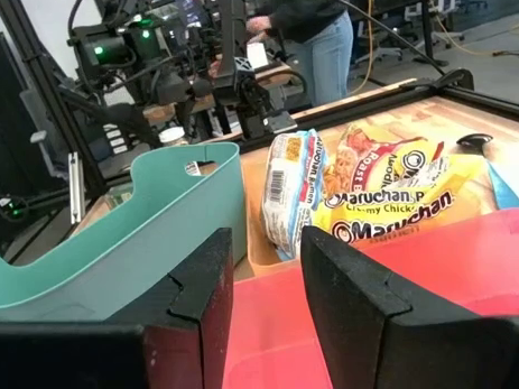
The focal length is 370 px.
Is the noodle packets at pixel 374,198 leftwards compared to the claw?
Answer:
no
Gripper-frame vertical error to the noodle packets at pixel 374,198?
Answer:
down by 4.9 centimetres
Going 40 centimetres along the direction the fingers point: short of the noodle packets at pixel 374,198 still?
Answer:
no
